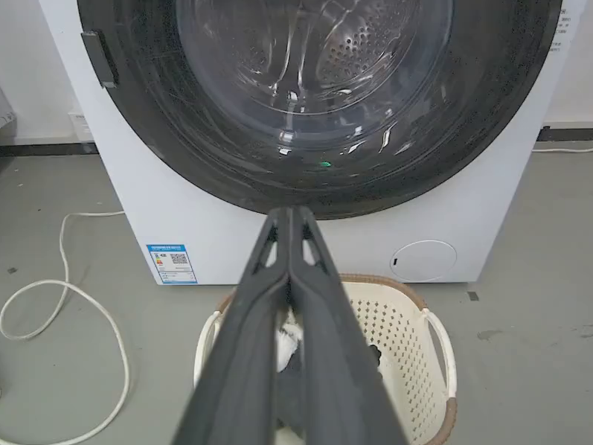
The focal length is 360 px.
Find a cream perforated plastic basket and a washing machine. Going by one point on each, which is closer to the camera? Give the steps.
Cream perforated plastic basket: at (393, 315), depth ≈ 54.5 cm
Washing machine: at (321, 73), depth ≈ 47.8 cm
Comparison: 47.8 < 54.5
Answer: washing machine
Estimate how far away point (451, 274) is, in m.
0.66
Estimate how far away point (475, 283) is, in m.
0.71
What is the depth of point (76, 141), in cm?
115.8
